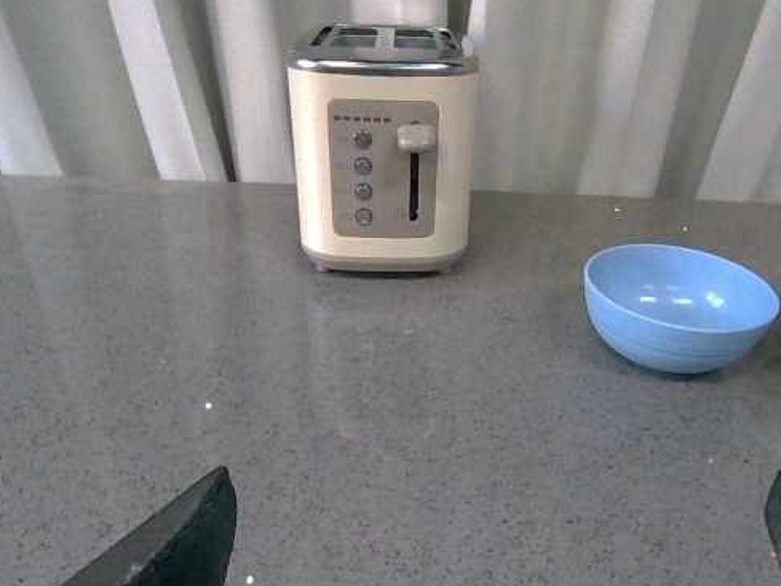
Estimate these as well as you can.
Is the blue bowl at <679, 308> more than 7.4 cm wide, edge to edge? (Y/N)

Y

